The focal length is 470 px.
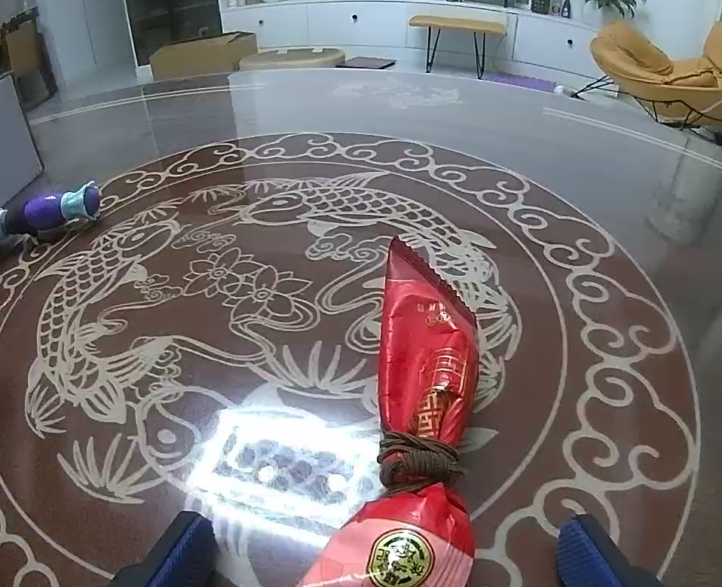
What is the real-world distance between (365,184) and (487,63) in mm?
2501

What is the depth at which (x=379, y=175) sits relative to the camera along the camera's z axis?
0.24 meters

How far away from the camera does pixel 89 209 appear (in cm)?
22.0

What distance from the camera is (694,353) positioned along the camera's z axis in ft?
0.47

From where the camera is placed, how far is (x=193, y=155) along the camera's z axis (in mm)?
285

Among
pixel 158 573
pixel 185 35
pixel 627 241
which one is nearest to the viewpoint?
pixel 158 573

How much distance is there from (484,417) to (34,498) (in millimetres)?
144

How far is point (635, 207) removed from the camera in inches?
8.84

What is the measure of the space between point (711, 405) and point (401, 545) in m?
0.13

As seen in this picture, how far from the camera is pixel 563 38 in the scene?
6.763ft

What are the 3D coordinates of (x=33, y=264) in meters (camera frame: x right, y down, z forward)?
(-0.180, -0.026, 0.211)

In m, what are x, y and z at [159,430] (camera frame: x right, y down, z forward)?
(-0.062, 0.039, 0.128)

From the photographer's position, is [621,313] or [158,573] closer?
[158,573]

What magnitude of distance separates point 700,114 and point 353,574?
1.89 metres

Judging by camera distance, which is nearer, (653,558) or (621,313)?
(653,558)

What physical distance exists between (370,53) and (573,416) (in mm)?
2786

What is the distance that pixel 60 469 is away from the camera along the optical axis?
11.8 cm

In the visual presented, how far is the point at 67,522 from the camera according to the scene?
0.341 feet

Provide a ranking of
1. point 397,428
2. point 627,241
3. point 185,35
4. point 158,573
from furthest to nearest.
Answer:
point 185,35
point 627,241
point 397,428
point 158,573

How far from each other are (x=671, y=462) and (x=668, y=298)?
0.08 m

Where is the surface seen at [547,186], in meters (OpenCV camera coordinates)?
(0.100, -0.062, 0.235)

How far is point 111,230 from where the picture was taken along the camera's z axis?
8.76 inches

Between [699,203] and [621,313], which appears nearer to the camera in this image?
[621,313]
